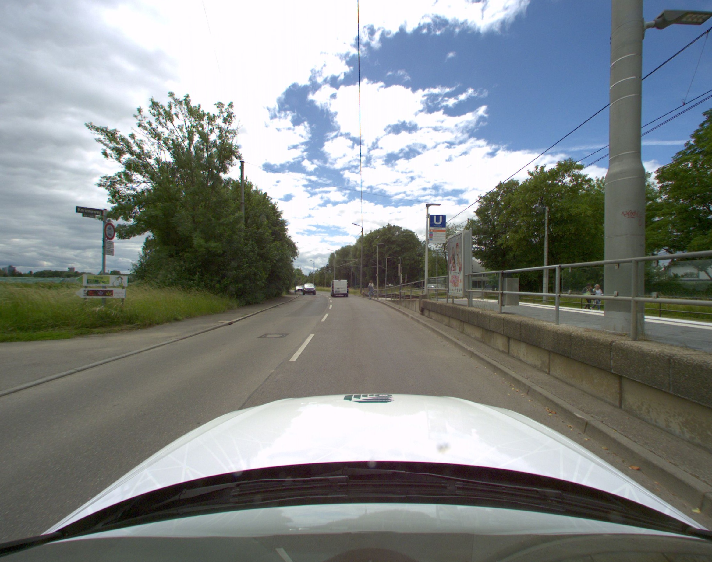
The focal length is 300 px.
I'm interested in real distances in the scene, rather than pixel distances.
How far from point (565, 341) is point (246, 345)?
22.4 feet

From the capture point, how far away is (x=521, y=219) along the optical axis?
27.0 metres

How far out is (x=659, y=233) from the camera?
22.6m

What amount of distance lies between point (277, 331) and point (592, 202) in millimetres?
28588

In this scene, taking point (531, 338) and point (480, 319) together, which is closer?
point (531, 338)

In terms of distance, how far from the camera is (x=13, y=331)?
316 inches

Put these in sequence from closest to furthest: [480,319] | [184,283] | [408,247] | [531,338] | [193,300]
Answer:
[531,338] < [480,319] < [193,300] < [184,283] < [408,247]

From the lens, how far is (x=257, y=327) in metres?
10.9

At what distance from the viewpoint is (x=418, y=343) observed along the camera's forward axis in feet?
24.0

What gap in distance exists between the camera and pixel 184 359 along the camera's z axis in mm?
6308

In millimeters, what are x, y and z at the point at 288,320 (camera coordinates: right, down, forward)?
(-2807, 1664, 12482)

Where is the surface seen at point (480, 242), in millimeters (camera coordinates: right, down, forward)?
(15963, -4835, 37398)

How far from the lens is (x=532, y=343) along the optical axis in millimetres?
4535

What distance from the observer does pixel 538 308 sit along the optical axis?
7.00 metres

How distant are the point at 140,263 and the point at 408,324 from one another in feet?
63.5

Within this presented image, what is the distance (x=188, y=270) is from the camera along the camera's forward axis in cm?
1739

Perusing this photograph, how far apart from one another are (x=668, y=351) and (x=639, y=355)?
0.21 metres

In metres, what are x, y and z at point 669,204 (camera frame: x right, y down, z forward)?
(20.92, -5.00, 19.15)

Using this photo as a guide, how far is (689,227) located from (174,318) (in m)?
34.1

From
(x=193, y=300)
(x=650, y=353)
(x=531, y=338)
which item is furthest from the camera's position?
(x=193, y=300)

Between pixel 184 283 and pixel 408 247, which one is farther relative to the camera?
pixel 408 247

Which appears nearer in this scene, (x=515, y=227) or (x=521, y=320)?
(x=521, y=320)

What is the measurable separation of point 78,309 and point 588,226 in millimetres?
30738
